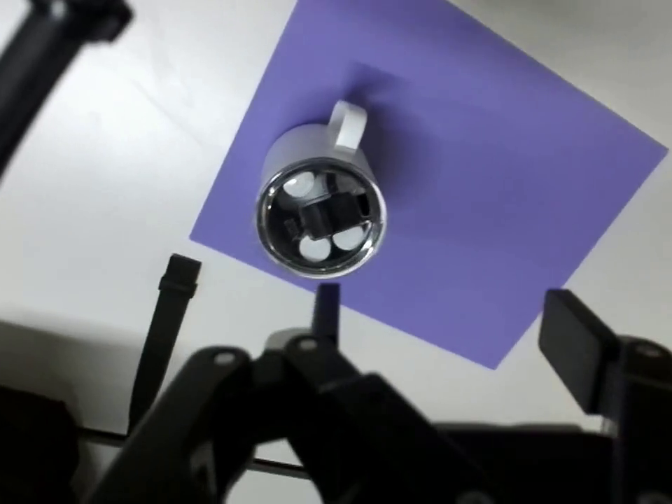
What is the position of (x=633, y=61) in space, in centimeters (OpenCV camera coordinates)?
(23.3, -14.9, 39.7)

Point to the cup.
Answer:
[282, 151]

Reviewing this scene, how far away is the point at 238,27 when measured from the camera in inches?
14.54

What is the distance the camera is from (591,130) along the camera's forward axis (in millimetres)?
419

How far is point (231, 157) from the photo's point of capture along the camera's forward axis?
410 millimetres

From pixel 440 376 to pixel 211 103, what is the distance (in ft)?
1.121

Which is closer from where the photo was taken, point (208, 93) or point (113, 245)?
point (208, 93)

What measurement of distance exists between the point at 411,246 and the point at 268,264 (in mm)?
128

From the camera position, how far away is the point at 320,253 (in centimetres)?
34.8

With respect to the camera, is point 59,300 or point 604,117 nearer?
point 604,117

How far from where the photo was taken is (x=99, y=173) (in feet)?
1.345

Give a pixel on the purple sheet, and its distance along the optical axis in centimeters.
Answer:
[487,195], 43.9 centimeters

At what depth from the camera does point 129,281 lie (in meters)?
0.453

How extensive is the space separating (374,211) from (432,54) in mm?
140

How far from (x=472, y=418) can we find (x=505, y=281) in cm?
17.3

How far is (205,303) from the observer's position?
46.8 cm

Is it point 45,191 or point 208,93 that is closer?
point 208,93

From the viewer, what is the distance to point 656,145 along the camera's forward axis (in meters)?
0.429

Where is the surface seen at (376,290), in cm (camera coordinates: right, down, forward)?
(3.7, 3.6, 47.4)
